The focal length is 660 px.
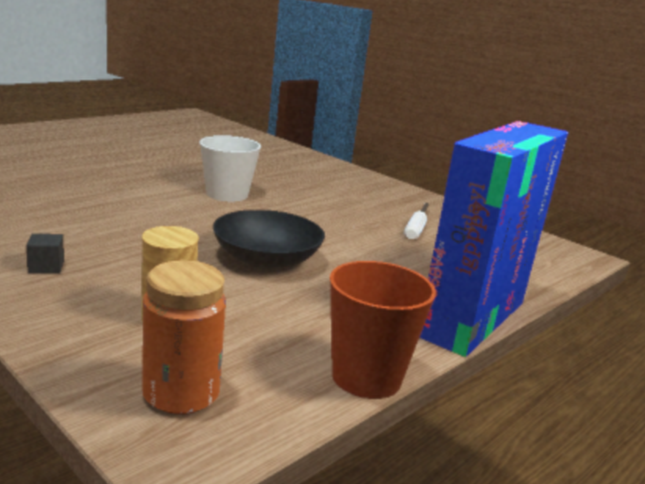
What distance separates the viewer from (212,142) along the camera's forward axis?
99.6cm

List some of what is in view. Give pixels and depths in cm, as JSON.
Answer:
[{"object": "jar", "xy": [182, 337], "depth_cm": 48.0}, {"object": "cup", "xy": [228, 167], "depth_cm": 94.1}, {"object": "block", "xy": [44, 253], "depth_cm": 68.6}]

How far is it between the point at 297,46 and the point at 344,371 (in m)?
2.411

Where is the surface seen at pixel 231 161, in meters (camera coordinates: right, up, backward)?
(-0.130, 0.115, -0.937)

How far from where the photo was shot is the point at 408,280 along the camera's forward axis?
1.932 ft

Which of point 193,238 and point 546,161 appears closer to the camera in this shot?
point 193,238

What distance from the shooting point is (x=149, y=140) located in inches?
48.45

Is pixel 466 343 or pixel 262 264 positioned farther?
pixel 262 264

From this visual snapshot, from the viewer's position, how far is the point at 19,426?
4.795ft

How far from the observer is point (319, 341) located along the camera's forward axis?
25.18 inches

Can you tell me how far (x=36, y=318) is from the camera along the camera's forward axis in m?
0.614

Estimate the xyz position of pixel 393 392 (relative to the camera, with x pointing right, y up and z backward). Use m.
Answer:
(0.060, -0.128, -0.571)

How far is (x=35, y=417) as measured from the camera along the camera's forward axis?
20.27 inches

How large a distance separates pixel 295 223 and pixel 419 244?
7.05 inches

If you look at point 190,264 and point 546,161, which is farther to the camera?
point 546,161

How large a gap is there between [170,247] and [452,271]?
0.862 ft

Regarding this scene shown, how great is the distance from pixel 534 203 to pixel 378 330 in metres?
0.246

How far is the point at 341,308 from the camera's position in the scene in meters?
0.538
